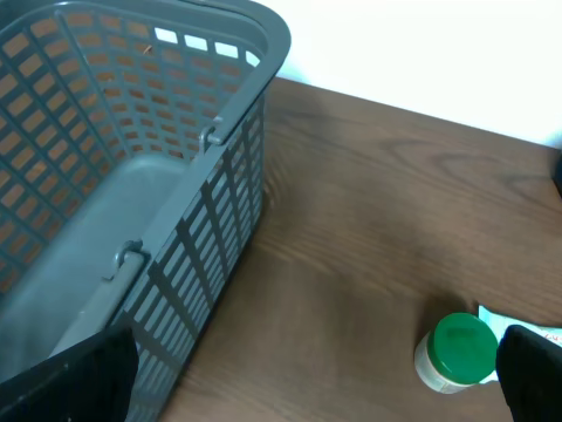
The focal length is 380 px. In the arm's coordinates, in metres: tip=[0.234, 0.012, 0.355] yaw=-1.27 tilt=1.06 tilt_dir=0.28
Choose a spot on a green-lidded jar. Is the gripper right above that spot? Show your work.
Green-lidded jar: at (456, 351)
Spot straight below the gripper: below the picture
Gap right in the picture ≈ 0.152 m
Gap up in the picture ≈ 0.072 m
Picture right, in the arm's axes = (cos(yaw), sin(yaw)) = (cos(-1.27), sin(-1.27)) = (0.296, -0.955)
Picture up, in the arm's axes = (-sin(yaw), cos(yaw)) = (0.955, 0.296)
Move = gap right × picture right + gap up × picture up = 0.152 × (0.296, -0.955) + 0.072 × (0.955, 0.296) = (0.114, -0.124) m
New position = tip + move = (0.234, 0.012) + (0.114, -0.124) = (0.348, -0.112) m
Length of the move = √(0.114² + (-0.124)²) = 0.168 m
Lined up (within 0.02 m)? 0.168 ≥ 0.02, so no
